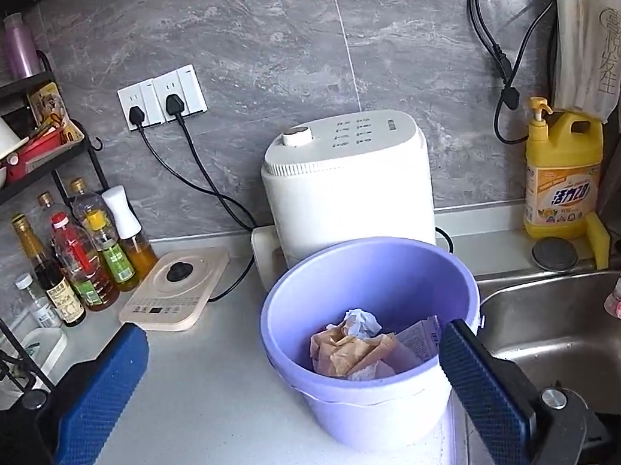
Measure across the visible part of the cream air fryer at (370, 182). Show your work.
Actual span ~ 18.8 cm
Edge pixels: (271, 210), (429, 167)
Apparent span = sqrt((429 - 271)**2 + (210 - 167)**2) = 164 px
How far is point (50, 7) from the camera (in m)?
0.560
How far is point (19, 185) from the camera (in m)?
0.504
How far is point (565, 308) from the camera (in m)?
0.470
